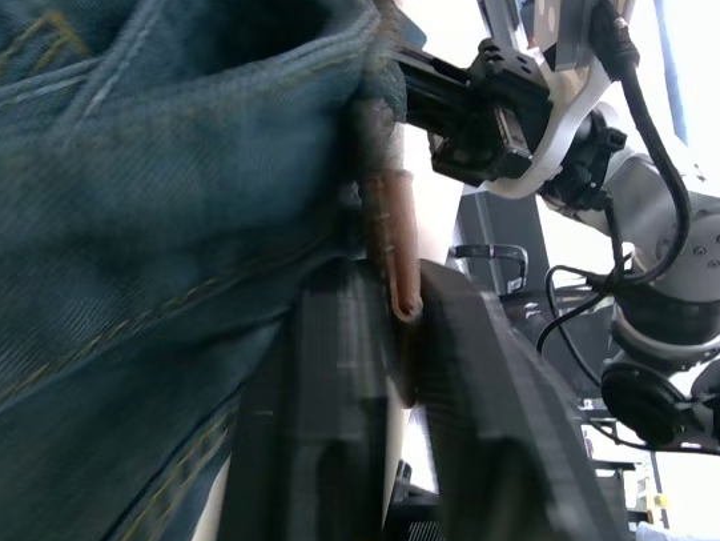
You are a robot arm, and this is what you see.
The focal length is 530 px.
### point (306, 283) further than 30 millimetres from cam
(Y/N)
Y

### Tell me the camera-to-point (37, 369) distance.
75 millimetres

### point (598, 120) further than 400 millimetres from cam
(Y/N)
N

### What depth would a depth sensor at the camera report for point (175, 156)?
70 millimetres

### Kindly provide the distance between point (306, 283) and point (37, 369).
41 millimetres

